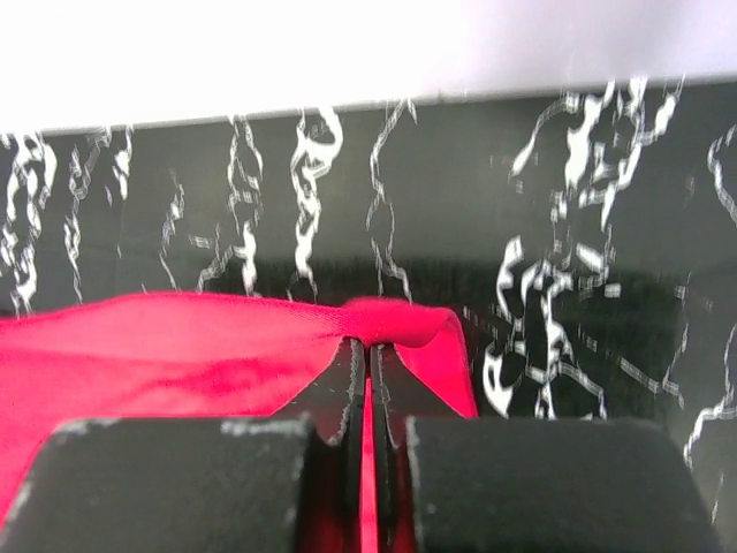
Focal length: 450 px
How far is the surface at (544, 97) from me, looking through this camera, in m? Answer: 0.209 m
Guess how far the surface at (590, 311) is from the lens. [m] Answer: 0.197 m
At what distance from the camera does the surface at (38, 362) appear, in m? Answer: 0.281 m
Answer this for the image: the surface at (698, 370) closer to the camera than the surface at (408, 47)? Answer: yes
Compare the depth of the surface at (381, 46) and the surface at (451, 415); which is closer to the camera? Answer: the surface at (451, 415)
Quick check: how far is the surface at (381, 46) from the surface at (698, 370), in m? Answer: 0.203 m
